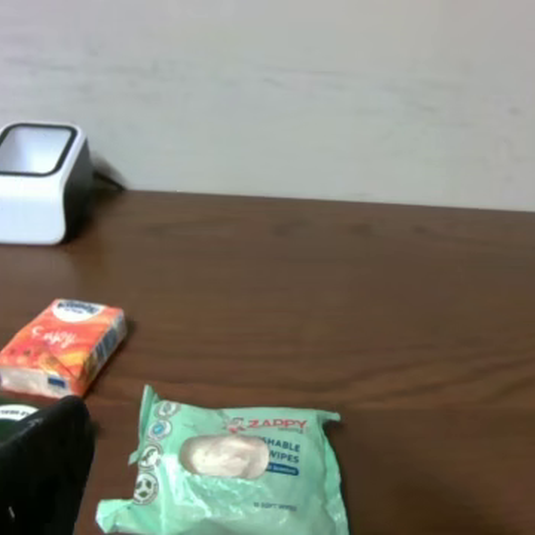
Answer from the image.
To nudge the pale green wipes pack with the gripper, which way should the gripper head, right or left, from the camera's view?
Answer:
Left.
If someone said the orange-printed packet at column 49, row 361 is to the right of the pale green wipes pack in this photo, would they be wrong?
Answer:
Yes.
Suppose a haze effect is added that grows stronger toward the top of the picture; which of the orange-printed packet at column 49, row 361 or the pale green wipes pack looks hazier?
Answer:
The orange-printed packet.
